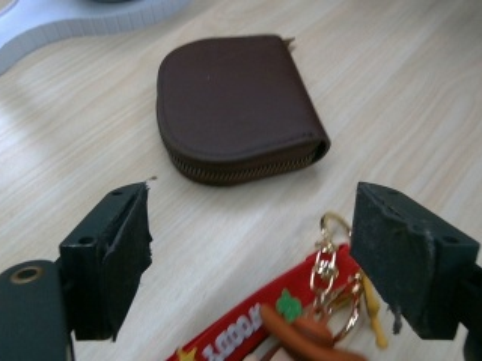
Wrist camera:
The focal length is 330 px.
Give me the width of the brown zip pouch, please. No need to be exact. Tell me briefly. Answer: 9 cm
